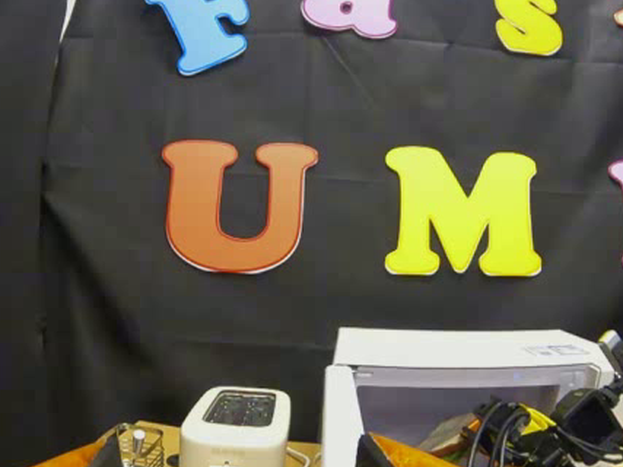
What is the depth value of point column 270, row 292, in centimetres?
Depth: 86.5 cm.

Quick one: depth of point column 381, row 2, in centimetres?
94.5 cm, roughly.

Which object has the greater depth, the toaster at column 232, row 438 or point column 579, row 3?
Point column 579, row 3, it's more distant.

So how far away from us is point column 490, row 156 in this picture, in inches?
36.5 in.

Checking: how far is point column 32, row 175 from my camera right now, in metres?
Somewhere near 0.759 m.

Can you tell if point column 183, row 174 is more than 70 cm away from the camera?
yes

